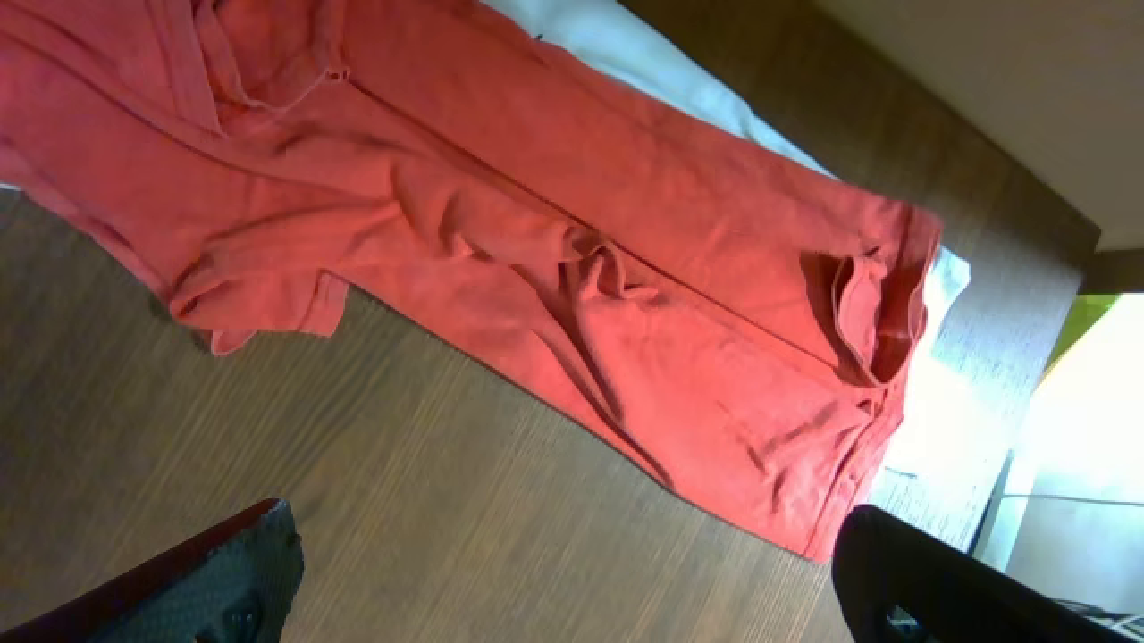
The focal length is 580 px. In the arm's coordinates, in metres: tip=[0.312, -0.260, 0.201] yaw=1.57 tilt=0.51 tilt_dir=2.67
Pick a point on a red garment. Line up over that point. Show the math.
Red garment: pixel (295, 150)
Spot straight below the gripper: (467, 392)
Gap right in the image ~ -0.083 m
Gap up in the image ~ 0.117 m
Image right, in the arm's axes = (cos(yaw), sin(yaw)) = (cos(1.57), sin(1.57)) = (0.001, 1.000)
Image up, in the arm's axes = (-sin(yaw), cos(yaw)) = (-1.000, 0.001)
Move = gap right * image right + gap up * image up = -0.083 * (0.001, 1.000) + 0.117 * (-1.000, 0.001) = (-0.117, -0.083) m
Target = tip + move = (0.312, -0.260) + (-0.117, -0.083) = (0.195, -0.343) m
Length of the move = sqrt((-0.117)**2 + (-0.083)**2) = 0.143 m
Already lined up (within 0.02 m)? 0.143 >= 0.02, so no
